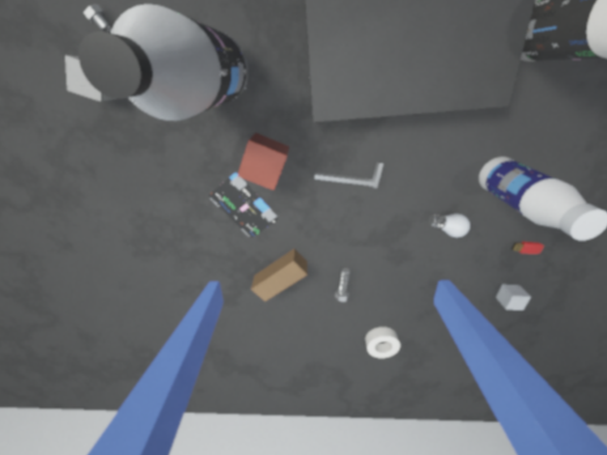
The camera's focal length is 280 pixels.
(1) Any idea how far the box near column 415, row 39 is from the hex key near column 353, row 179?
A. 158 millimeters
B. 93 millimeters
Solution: A
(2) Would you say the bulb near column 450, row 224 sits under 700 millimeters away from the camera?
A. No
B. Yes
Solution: B
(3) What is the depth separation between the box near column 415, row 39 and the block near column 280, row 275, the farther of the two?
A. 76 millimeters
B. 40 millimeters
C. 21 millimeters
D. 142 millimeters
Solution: D
